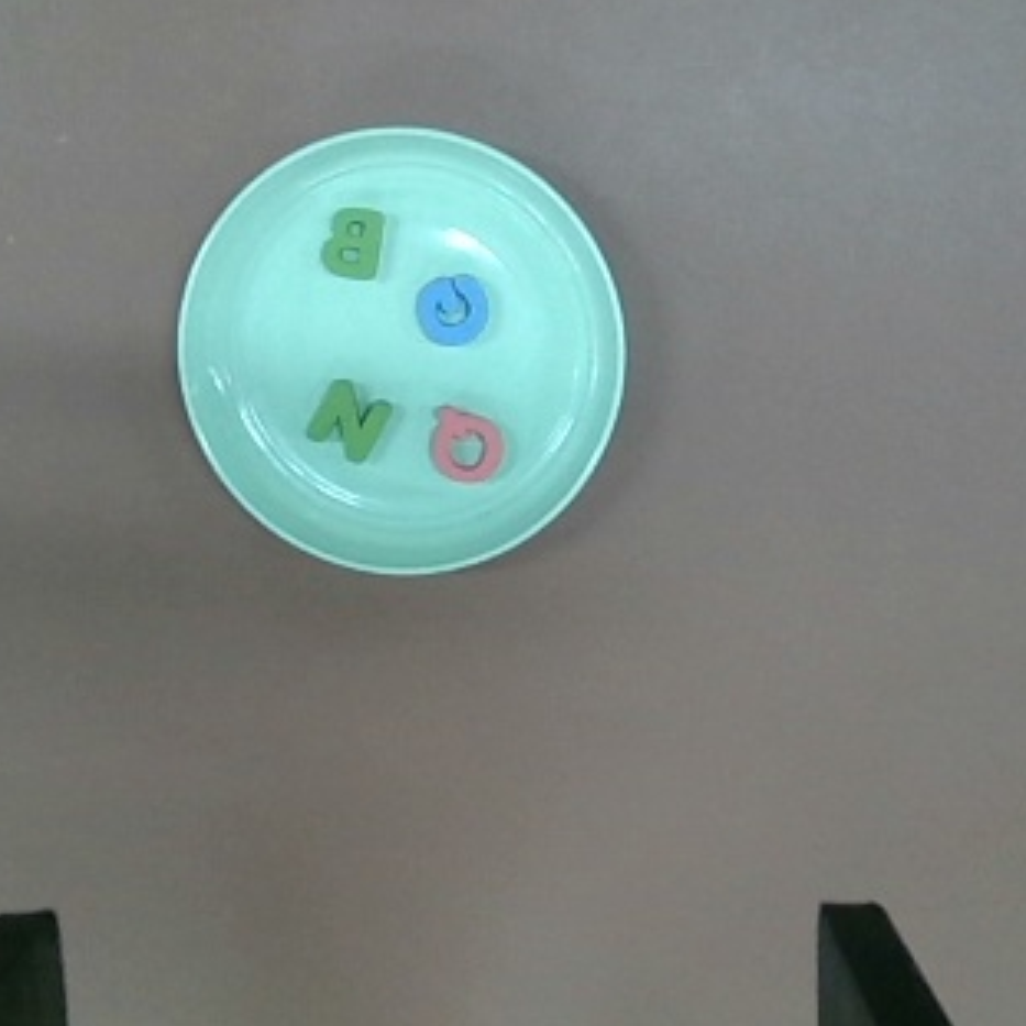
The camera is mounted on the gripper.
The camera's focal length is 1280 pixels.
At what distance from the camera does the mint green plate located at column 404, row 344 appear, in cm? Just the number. 58.5
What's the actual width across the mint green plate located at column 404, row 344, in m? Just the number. 0.196
